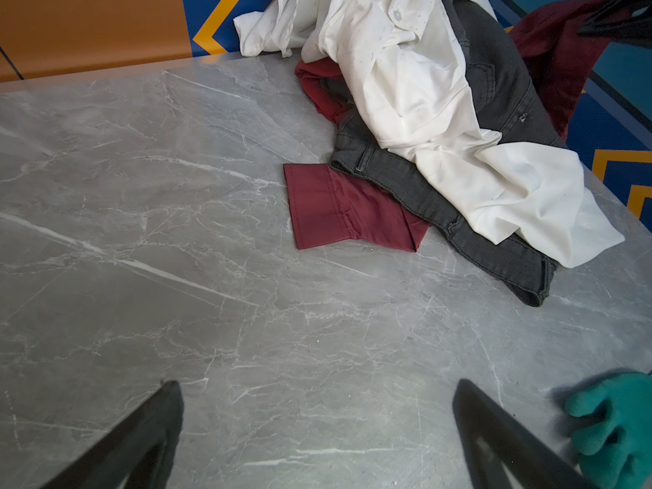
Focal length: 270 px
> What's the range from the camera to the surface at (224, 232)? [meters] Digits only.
0.284
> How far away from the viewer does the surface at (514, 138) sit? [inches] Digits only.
13.8
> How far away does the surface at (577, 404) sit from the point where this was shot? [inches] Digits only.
11.3
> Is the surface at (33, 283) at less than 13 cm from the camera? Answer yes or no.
No
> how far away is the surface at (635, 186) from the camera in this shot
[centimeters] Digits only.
50.7
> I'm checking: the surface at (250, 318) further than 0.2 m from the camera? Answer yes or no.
Yes
